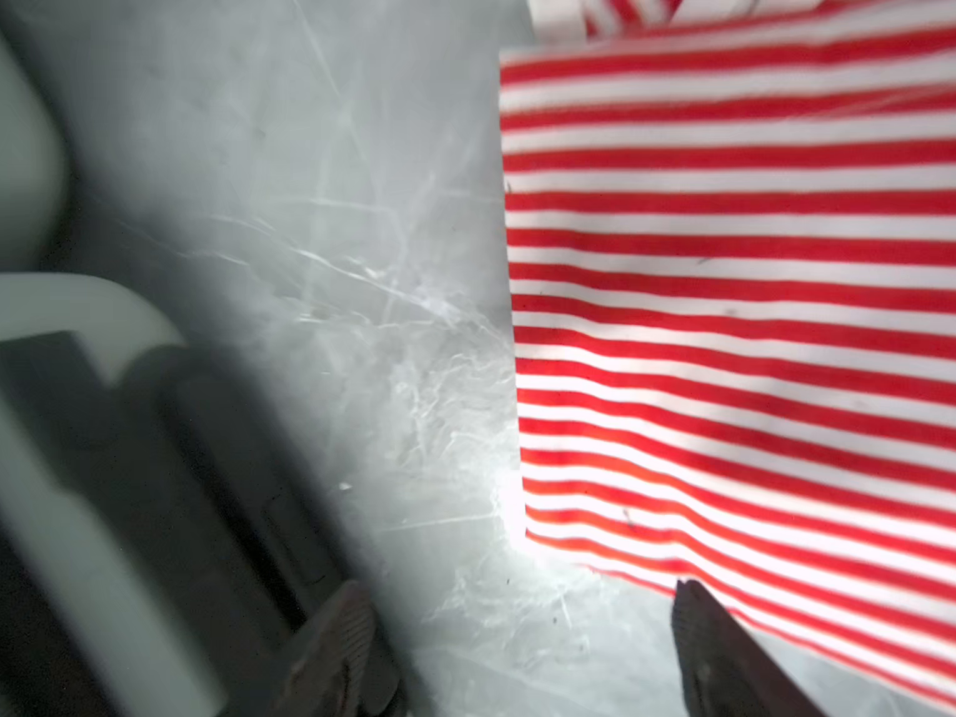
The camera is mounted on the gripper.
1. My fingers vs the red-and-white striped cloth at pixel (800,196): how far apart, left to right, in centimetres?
Probably 7.4 centimetres to the right.
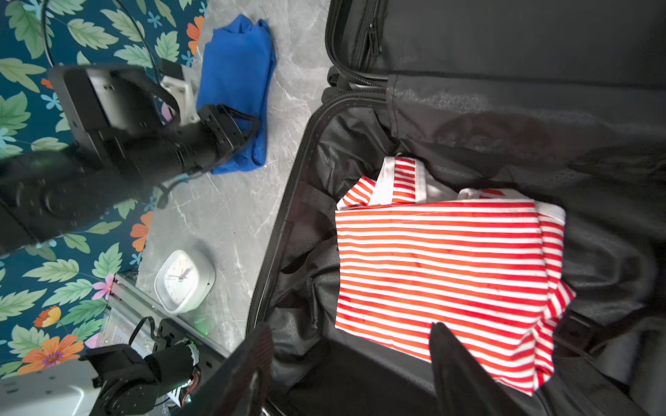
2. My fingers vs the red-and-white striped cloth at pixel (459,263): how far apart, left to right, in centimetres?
Probably 11.6 centimetres to the right.
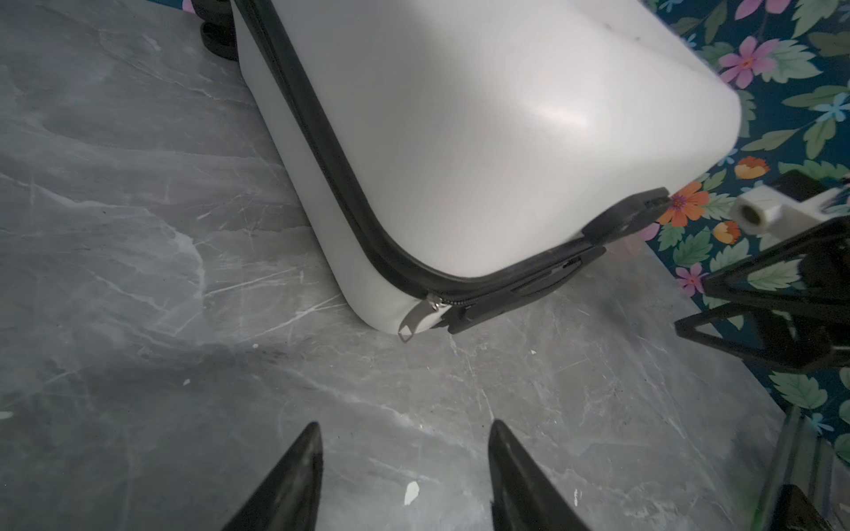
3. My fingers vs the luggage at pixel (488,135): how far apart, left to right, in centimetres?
Probably 2.5 centimetres to the right.
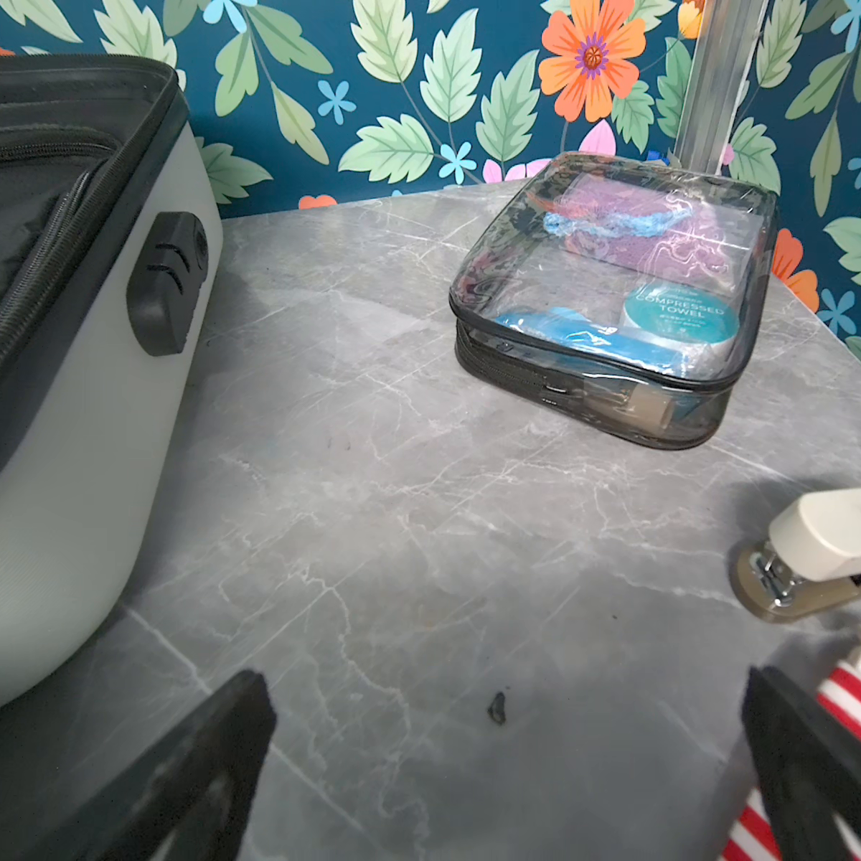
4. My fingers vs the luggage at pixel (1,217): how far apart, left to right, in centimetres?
Probably 21.7 centimetres to the left.
